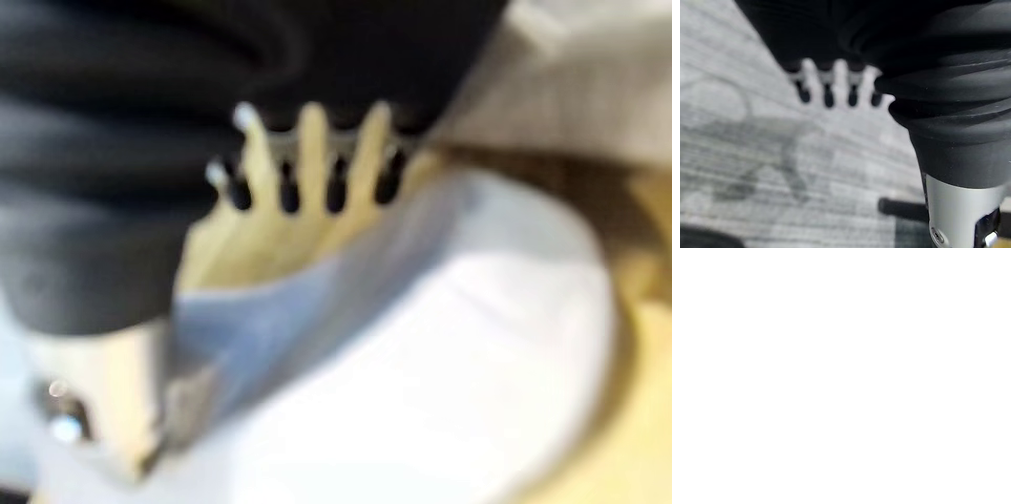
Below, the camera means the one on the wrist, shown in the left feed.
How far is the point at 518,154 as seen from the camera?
0.14 metres

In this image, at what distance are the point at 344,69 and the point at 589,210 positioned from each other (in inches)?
4.37

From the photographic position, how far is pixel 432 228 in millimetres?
131

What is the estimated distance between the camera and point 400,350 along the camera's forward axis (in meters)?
0.12

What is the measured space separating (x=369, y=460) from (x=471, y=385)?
41 mm

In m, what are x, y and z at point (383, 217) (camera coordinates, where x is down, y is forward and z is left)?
(-0.024, 0.155, -0.030)

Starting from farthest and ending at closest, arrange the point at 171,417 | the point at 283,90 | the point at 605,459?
the point at 171,417, the point at 605,459, the point at 283,90

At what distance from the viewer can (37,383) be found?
0.10 m

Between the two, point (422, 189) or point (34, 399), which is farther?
point (422, 189)

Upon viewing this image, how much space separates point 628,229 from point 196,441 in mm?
174

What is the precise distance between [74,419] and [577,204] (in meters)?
0.18

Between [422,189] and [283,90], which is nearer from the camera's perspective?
[283,90]

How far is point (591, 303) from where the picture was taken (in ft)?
0.34

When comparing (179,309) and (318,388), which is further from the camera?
(179,309)

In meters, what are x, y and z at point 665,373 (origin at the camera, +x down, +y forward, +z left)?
(0.031, 0.095, -0.101)

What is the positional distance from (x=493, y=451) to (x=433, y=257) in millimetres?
65

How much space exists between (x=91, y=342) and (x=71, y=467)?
0.370 feet

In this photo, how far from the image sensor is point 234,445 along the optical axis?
0.401 feet

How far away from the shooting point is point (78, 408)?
9.0 cm

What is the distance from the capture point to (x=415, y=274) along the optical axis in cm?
12.6

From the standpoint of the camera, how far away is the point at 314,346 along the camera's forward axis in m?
0.14

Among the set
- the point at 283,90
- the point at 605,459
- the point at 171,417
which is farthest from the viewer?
the point at 171,417

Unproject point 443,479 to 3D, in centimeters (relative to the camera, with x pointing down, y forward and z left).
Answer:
(6.3, 9.9, -3.7)
